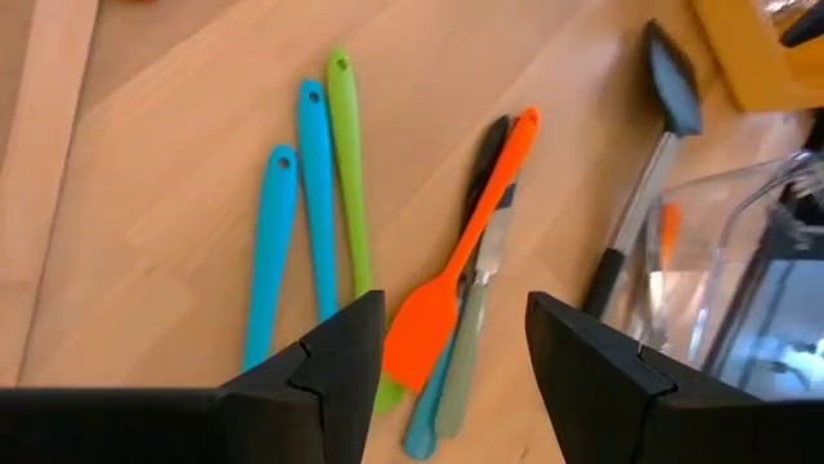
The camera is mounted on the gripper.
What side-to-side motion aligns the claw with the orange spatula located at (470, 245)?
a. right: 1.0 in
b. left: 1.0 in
a. right: 1.0 in
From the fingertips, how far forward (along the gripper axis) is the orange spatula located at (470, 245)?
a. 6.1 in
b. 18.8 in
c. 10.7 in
a. 6.1 in
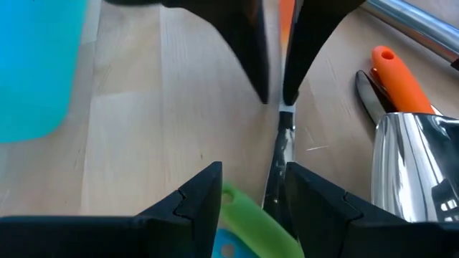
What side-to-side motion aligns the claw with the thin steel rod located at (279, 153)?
Right: 0.6 in.
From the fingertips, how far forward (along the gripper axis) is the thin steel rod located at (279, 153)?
0.8 in.
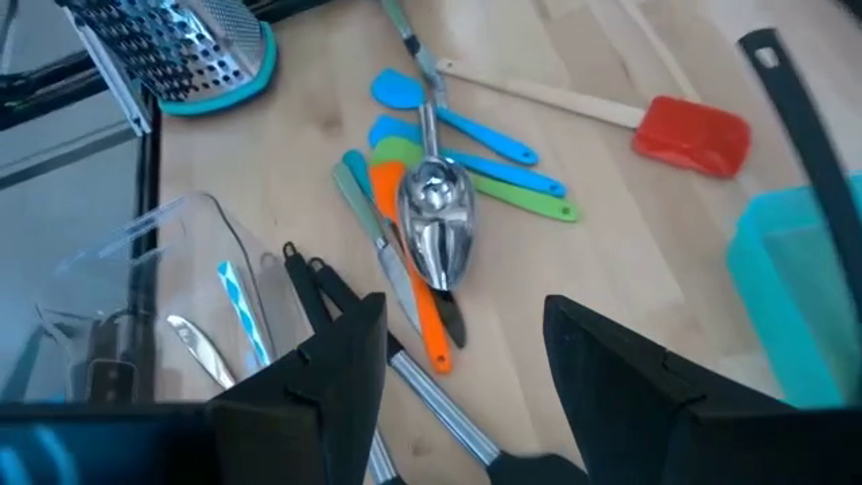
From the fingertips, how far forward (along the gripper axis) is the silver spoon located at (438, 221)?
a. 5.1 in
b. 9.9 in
b. 9.9 in
